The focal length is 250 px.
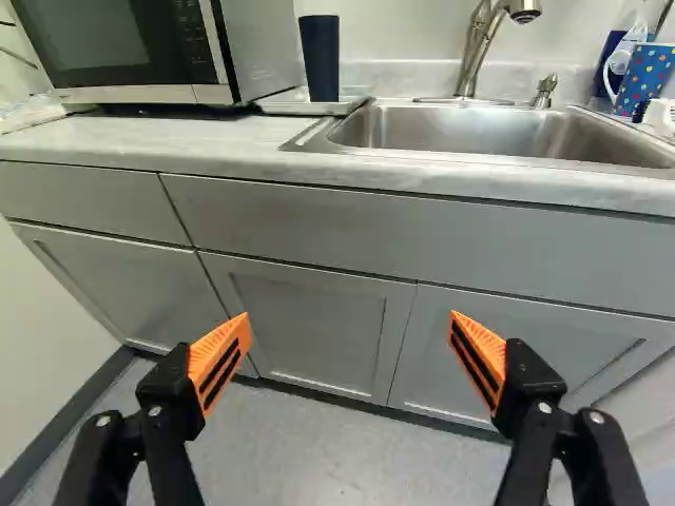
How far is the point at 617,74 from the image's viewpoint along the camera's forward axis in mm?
577

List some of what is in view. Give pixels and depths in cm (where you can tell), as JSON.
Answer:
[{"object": "dark blue cup", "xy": [320, 57], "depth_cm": 54.6}, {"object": "microwave", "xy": [132, 42], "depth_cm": 53.2}, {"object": "brushed-metal sink", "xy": [452, 130], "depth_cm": 68.1}, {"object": "curved metal faucet", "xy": [479, 46], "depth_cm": 57.6}, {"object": "blue mug", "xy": [640, 79]}]

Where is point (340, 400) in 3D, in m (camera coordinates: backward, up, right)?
(-0.886, -0.481, -0.025)

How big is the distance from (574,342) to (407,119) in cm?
64.0

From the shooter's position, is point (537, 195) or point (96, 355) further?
point (96, 355)

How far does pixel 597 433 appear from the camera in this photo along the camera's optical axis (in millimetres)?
92

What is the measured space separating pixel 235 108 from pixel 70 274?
2.346 feet

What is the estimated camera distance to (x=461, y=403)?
713 mm

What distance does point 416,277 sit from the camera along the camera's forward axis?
0.438 metres

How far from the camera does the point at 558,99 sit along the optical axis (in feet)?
2.271

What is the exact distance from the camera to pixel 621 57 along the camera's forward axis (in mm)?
545

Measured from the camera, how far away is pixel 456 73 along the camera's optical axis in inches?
27.96

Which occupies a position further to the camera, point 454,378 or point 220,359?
point 454,378

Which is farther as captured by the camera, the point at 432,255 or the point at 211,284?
the point at 211,284

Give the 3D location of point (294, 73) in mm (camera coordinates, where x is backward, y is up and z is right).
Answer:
(-721, 549, -151)

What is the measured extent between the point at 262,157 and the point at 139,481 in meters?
0.992

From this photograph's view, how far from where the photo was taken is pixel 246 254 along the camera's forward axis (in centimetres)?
49.3

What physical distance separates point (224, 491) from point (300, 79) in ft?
4.024
